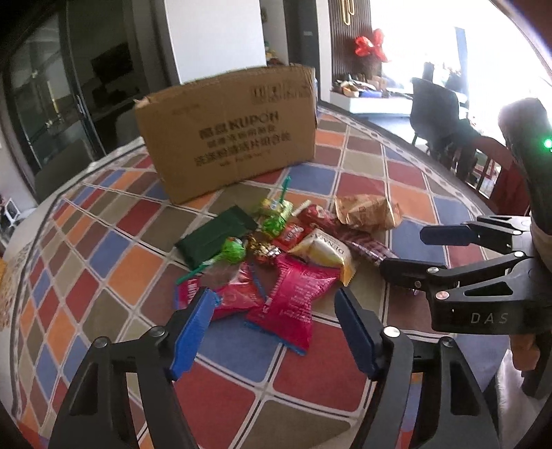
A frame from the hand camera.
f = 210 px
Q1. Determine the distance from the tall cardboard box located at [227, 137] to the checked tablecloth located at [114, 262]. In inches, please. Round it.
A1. 9

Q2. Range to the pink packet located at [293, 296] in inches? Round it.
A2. 6

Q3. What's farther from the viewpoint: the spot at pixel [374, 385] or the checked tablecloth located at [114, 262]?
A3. checked tablecloth located at [114, 262]

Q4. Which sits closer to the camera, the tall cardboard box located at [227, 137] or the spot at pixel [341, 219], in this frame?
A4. spot at pixel [341, 219]

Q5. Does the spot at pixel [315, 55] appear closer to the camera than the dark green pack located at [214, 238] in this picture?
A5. No.

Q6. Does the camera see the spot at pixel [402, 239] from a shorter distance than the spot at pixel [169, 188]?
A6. Yes.

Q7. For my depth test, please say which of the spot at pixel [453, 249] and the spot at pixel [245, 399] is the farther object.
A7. spot at pixel [453, 249]

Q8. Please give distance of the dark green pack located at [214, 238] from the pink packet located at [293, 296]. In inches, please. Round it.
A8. 4

